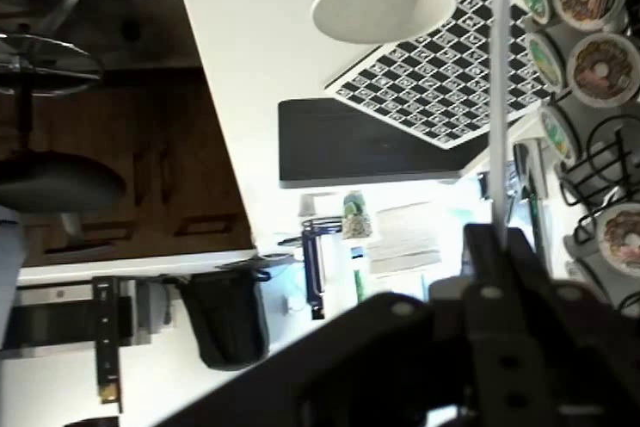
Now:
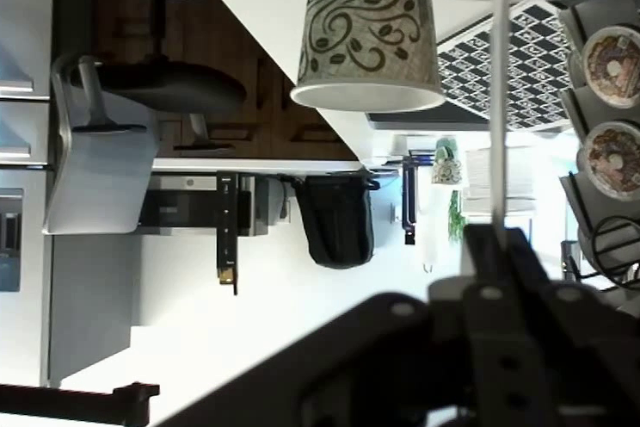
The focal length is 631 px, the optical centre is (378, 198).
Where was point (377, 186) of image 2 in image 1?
[268, 276]
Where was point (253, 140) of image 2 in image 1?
[133, 238]
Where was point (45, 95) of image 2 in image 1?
out of view
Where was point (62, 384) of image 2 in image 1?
out of view
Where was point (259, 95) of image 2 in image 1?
[137, 191]
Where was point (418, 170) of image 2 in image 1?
[321, 239]
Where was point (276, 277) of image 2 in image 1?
[163, 391]
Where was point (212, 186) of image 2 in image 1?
[86, 295]
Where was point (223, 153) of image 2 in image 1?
[100, 253]
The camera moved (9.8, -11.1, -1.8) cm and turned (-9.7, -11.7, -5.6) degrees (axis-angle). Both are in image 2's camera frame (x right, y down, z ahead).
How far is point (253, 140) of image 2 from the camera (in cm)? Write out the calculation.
In image 1: (133, 238)
Lens distortion: small
With the camera's turn undone = (133, 238) rotated by (9.7, 11.7, 5.6) degrees = (274, 115)
Parallax in y = 115 - 140 = -25 px
Pixels from centre = 115 - 198 = -83 px
Depth = (focal length · move down - pixels from centre · move ahead) / parallax = (631 · (-11.1) - (-83) · (-1.8)) / (-25) = (-7004.1 - 149.4) / (-25) = -7153.5 / (-25) = 286.1 cm
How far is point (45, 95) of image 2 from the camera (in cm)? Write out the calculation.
In image 1: out of view, so can't triangulate
Depth by eye ≈ 258.9 cm
